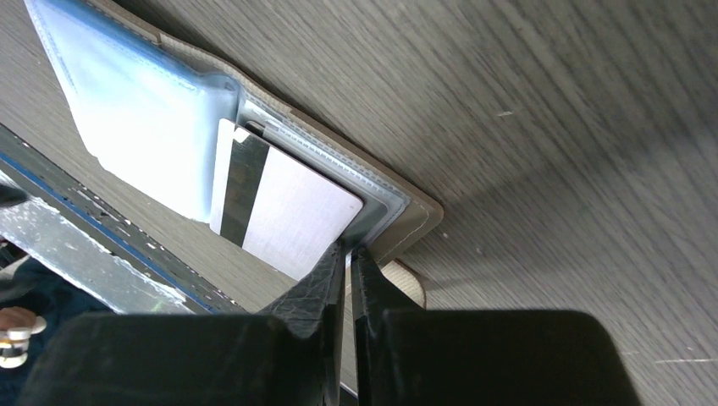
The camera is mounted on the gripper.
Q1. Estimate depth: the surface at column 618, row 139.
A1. 7.8 cm

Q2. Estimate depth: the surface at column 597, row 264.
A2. 10.5 cm

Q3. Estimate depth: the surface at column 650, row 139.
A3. 7.5 cm

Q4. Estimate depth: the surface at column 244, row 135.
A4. 12.3 cm

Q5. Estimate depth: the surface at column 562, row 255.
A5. 10.8 cm

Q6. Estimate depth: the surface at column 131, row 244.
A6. 31.0 cm

